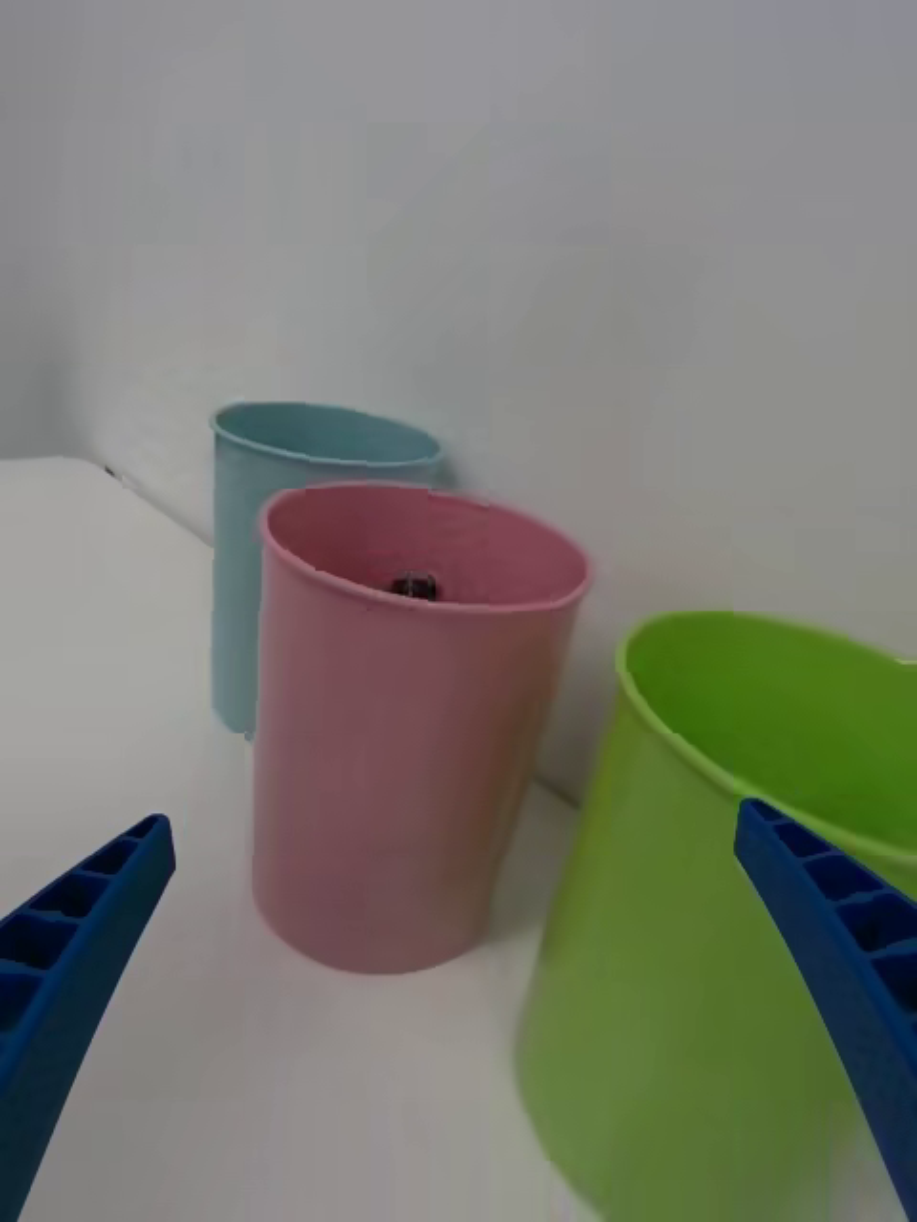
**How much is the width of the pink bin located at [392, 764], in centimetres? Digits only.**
14.0

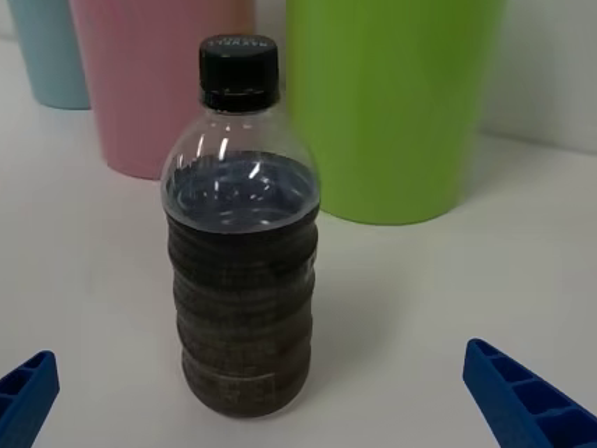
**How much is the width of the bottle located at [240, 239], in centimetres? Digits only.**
6.3

